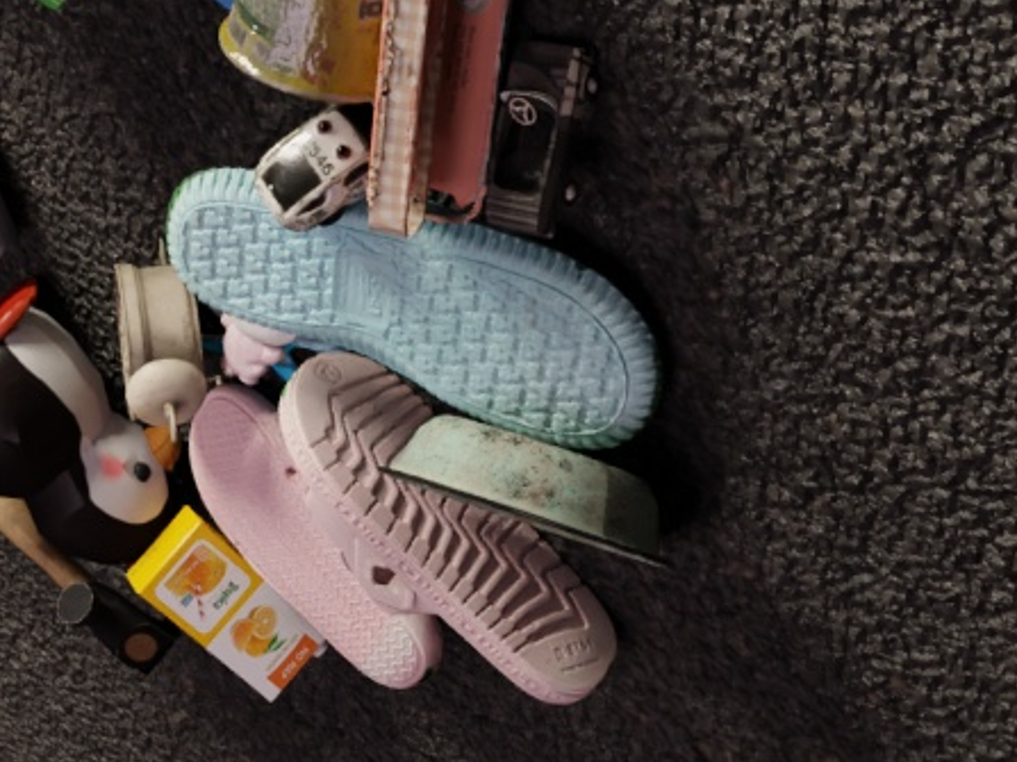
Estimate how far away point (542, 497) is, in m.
1.054
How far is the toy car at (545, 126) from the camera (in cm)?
98.4
